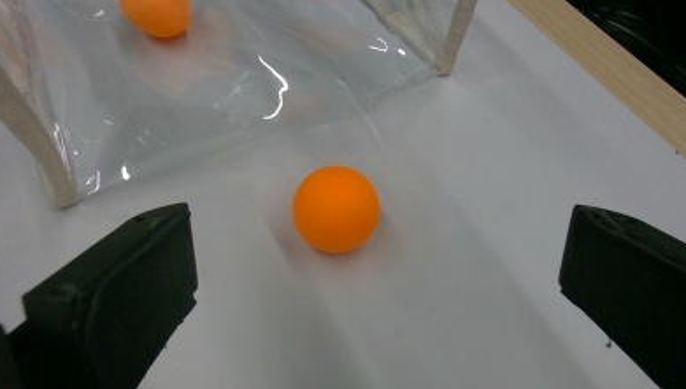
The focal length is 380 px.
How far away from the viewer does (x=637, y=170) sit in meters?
0.238

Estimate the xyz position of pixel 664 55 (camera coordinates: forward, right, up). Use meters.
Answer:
(1.311, 1.118, 0.486)

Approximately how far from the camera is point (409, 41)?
27.1 centimetres

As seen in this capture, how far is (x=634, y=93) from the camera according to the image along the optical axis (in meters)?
0.308

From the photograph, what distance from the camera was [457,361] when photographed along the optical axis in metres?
0.167

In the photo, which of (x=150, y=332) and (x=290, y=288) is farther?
(x=290, y=288)

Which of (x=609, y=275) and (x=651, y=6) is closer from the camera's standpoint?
(x=609, y=275)

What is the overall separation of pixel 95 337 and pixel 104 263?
0.038ft

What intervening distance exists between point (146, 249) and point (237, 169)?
137 mm

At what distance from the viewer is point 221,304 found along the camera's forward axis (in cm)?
16.6

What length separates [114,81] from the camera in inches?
8.62

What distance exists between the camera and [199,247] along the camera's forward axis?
0.177m

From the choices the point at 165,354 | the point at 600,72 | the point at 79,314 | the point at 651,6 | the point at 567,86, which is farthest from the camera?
the point at 651,6

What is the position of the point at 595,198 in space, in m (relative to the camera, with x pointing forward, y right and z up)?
(0.223, 0.149, -0.003)

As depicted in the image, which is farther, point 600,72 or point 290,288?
point 600,72

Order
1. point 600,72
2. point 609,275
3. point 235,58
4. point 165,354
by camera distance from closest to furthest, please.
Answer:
point 609,275 < point 165,354 < point 235,58 < point 600,72

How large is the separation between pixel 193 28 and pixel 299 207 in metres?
0.160

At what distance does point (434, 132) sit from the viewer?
0.762 ft

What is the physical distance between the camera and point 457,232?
199 millimetres

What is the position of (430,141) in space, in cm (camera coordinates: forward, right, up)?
(22.8, 5.3, 3.2)

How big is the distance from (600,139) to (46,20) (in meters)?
0.361

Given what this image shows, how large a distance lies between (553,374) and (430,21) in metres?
0.243

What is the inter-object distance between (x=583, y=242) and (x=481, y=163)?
14.9cm
